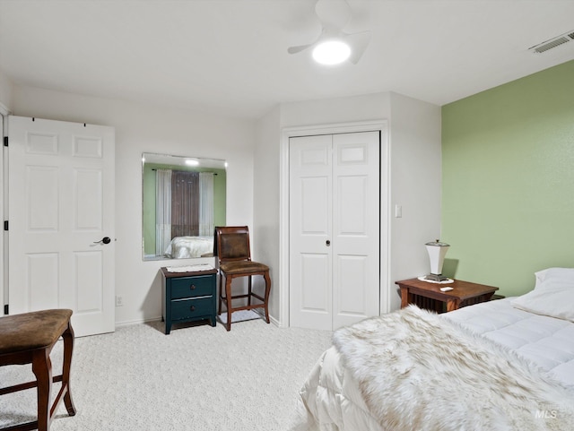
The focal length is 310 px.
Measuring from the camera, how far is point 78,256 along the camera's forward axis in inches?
122

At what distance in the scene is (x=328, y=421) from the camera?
1.39 meters

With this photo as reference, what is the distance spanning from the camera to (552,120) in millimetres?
2531

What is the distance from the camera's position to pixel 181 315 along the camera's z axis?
3.21 m

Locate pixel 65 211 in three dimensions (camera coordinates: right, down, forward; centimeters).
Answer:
(-220, -4, 303)

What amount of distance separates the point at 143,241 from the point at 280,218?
1.60m

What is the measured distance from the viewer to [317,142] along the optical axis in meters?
3.34

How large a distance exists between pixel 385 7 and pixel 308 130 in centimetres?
157

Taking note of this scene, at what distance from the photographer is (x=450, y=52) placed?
234 centimetres

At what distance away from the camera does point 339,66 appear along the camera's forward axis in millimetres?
2605

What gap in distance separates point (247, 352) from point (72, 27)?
282 centimetres

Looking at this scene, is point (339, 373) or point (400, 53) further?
point (400, 53)

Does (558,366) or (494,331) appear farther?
(494,331)

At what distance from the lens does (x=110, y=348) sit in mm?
2836

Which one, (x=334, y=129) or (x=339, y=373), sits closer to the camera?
(x=339, y=373)

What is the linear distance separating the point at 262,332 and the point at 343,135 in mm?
2258

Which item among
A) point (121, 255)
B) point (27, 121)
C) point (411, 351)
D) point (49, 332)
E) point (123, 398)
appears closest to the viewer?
point (411, 351)

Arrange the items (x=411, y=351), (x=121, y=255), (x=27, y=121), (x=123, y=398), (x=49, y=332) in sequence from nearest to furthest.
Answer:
(x=411, y=351), (x=49, y=332), (x=123, y=398), (x=27, y=121), (x=121, y=255)

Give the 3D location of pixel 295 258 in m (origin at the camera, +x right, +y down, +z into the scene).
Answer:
(0.10, 0.48, 3.44)

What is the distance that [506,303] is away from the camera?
2.16 m

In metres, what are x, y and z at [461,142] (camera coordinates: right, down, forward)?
(1.84, -0.77, 3.24)

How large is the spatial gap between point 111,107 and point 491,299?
435 centimetres

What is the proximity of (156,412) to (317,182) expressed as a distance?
2.44 meters
